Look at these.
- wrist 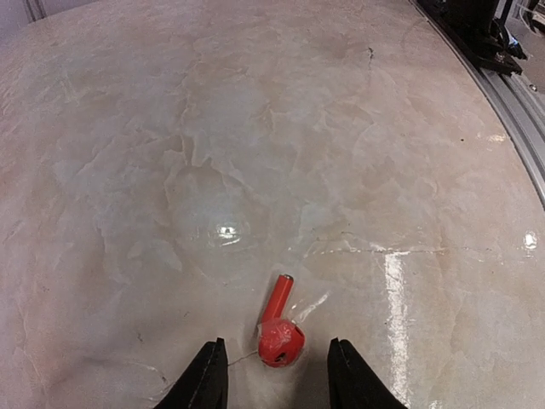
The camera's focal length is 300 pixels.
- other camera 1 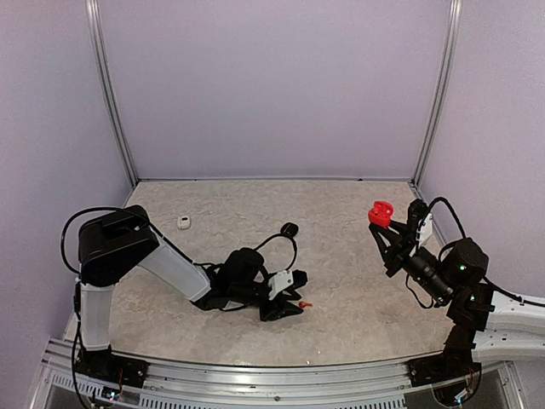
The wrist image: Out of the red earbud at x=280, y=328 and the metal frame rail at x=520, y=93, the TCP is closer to the red earbud.
